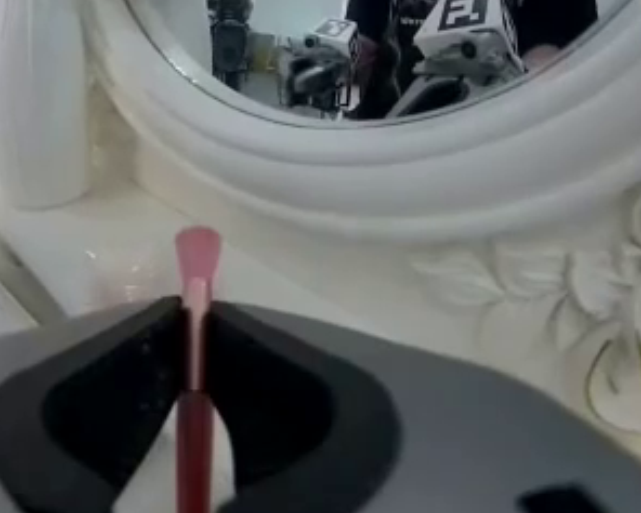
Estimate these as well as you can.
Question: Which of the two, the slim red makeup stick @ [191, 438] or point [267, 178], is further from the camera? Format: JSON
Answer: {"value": "point [267, 178]"}

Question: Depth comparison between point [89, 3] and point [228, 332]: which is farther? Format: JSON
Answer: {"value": "point [89, 3]"}

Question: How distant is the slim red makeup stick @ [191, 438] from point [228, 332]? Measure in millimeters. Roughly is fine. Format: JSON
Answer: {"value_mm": 43}

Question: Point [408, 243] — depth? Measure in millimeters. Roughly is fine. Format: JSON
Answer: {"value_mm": 166}

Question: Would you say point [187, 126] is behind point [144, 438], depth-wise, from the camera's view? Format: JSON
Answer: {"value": true}

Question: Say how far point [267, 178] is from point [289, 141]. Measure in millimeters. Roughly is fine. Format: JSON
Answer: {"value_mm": 23}

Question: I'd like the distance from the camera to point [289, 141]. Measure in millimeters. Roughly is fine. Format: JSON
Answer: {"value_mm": 169}

